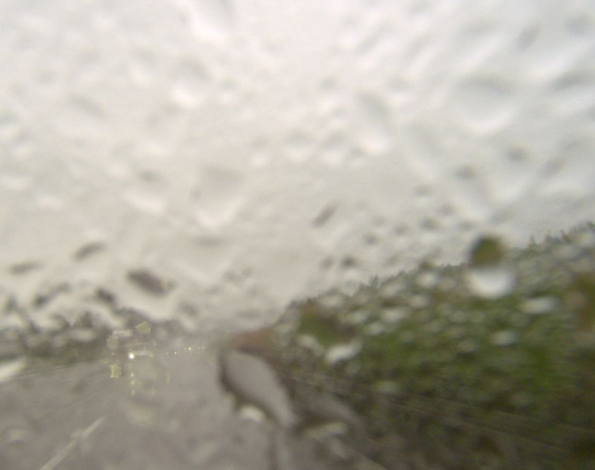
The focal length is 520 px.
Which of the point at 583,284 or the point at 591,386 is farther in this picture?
the point at 583,284

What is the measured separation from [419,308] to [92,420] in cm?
713

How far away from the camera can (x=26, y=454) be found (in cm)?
693

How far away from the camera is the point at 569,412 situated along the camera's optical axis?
461cm

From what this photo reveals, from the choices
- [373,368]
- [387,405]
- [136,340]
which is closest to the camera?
[387,405]

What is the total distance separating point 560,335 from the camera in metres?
4.98

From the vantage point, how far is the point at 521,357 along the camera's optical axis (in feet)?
16.3

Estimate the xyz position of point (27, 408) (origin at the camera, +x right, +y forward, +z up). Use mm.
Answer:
(-7245, 12179, -4538)

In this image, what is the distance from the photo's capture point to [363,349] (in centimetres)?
901

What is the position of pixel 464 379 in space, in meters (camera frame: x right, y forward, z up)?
(1.81, 6.20, -1.66)

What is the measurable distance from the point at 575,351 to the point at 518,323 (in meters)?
0.66

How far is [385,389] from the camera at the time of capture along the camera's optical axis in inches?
327

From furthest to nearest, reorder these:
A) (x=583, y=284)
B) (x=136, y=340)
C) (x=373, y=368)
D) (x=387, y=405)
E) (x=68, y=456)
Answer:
(x=136, y=340) → (x=373, y=368) → (x=387, y=405) → (x=68, y=456) → (x=583, y=284)

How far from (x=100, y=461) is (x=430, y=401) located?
4.45m

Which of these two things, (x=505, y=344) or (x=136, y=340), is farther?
(x=136, y=340)

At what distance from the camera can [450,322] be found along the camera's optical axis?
6928 mm

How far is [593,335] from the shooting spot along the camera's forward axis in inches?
193

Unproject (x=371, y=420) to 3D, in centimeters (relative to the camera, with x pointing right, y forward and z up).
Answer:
(128, 937, -335)

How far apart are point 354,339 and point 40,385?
1753 centimetres

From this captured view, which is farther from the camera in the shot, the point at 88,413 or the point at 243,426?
the point at 88,413

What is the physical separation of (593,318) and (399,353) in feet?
9.07

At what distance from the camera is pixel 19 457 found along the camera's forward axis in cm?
674

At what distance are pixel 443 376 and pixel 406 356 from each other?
2.10 feet
